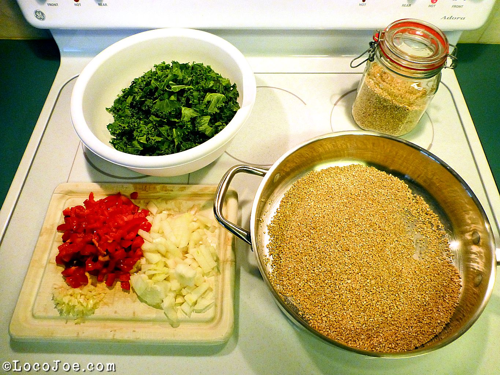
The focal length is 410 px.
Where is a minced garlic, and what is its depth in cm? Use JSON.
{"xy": [78, 301], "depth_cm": 52.4}
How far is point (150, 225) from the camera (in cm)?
56.7
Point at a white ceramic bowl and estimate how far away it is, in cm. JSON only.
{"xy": [133, 67], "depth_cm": 64.4}
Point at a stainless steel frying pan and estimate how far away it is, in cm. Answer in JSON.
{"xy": [418, 179], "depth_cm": 61.8}
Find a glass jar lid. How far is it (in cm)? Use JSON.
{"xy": [414, 46], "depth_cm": 57.7}
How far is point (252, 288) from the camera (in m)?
0.548
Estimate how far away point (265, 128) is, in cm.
67.3
